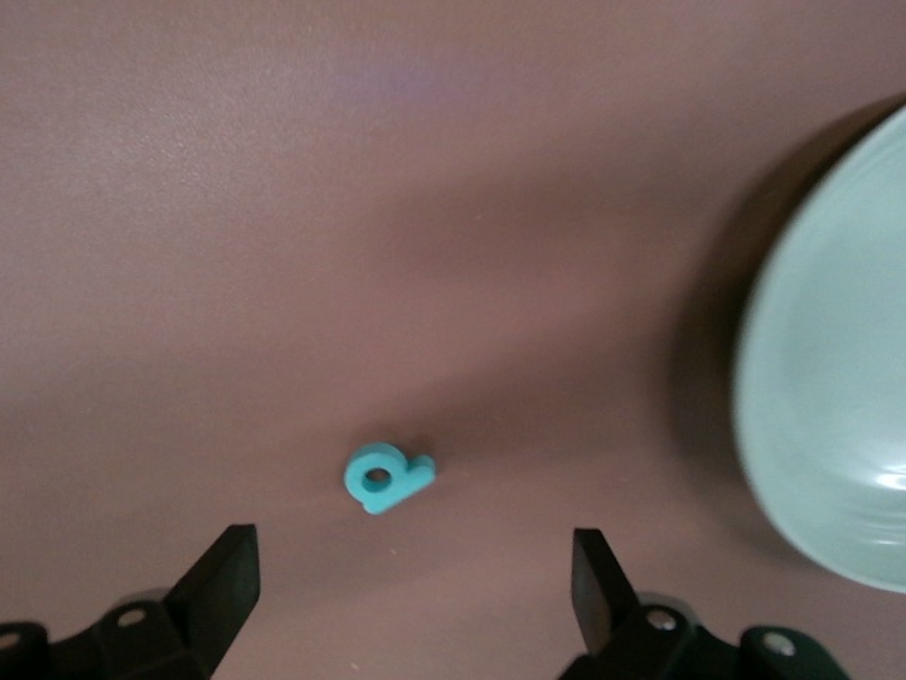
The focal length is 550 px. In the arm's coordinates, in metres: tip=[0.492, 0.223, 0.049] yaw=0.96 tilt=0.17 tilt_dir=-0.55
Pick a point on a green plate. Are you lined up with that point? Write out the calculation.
Green plate: at (835, 425)
Going straight down, the gripper lands at: (425, 460)
Error right in the image ~ 0.159 m
Error up in the image ~ 0.011 m
Image right, in the arm's axes = (cos(yaw), sin(yaw)) = (cos(0.96), sin(0.96)) = (0.574, 0.819)
Image up, in the arm's axes = (-sin(yaw), cos(yaw)) = (-0.819, 0.574)
Move = error right * image right + error up * image up = 0.159 * (0.574, 0.819) + 0.011 * (-0.819, 0.574) = (0.082, 0.137) m
Target = tip + move = (0.492, 0.223) + (0.082, 0.137) = (0.574, 0.360) m
Distance to move = sqrt(0.082**2 + 0.137**2) = 0.160 m
Lined up (within 0.02 m)? 0.160 >= 0.02, so no
